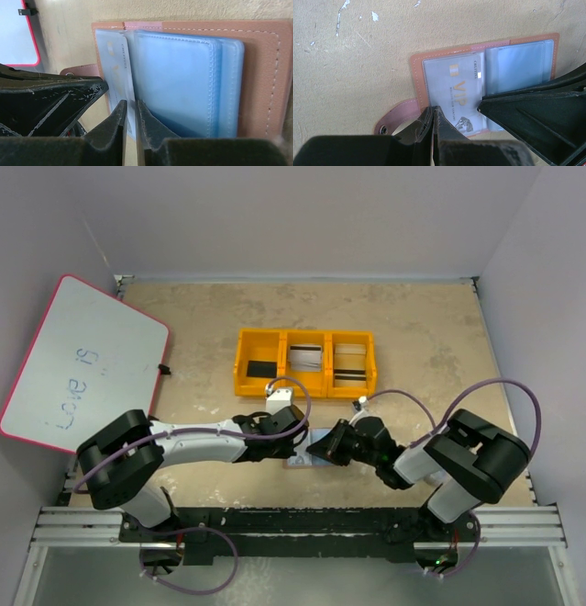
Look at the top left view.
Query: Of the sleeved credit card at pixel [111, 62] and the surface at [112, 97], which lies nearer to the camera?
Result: The sleeved credit card at pixel [111, 62] is closer.
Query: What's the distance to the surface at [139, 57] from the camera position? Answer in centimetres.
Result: It's 12.8 centimetres away.
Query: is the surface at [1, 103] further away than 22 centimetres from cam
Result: No.
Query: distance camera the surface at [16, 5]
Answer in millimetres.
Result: Close to 411 millimetres.
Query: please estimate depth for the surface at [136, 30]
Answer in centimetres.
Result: Close to 12.5 centimetres.
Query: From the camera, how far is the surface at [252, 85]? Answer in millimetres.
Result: It's 76 millimetres away.
